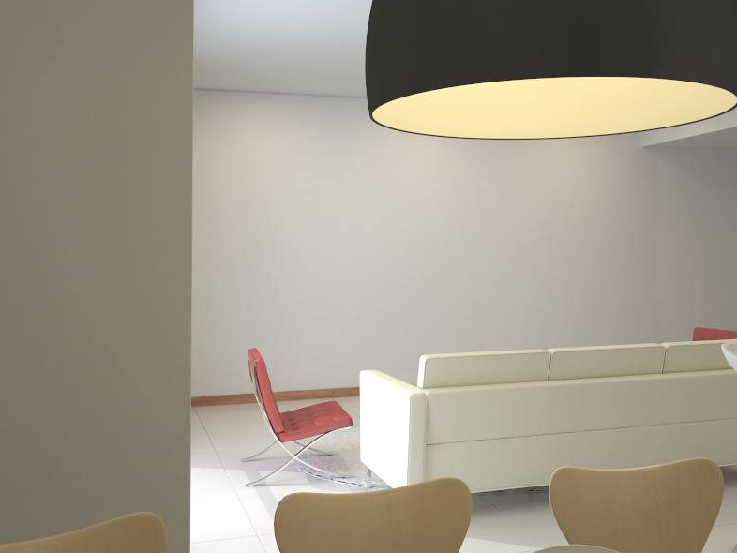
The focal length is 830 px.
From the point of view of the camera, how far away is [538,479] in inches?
192

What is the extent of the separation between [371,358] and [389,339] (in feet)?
0.91

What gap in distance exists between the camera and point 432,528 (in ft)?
7.18

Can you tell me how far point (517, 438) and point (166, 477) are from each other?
258 cm

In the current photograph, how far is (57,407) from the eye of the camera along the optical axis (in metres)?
2.58

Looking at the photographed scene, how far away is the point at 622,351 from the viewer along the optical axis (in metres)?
4.96

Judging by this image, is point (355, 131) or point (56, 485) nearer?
point (56, 485)

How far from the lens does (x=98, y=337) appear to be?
261 cm

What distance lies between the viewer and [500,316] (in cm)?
938

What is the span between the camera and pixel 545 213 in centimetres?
952

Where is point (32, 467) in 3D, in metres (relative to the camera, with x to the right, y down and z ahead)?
(-1.00, 0.56, 2.57)

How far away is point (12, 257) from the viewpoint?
2535 millimetres

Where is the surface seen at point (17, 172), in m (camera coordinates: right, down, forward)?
(-1.06, -0.32, 2.53)

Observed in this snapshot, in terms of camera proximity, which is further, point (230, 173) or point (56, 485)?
point (230, 173)

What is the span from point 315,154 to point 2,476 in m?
6.49

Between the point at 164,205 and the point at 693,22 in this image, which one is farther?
the point at 164,205

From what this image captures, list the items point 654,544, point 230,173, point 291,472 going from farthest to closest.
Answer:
point 230,173, point 291,472, point 654,544

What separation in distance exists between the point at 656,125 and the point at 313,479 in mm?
4569

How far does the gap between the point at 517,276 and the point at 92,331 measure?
7.28 m

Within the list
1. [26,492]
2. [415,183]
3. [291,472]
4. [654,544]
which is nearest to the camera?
[654,544]

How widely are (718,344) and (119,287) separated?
3905 millimetres

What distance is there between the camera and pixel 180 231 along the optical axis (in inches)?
105

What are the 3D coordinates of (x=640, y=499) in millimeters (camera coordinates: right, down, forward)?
(759, 617, 2356)
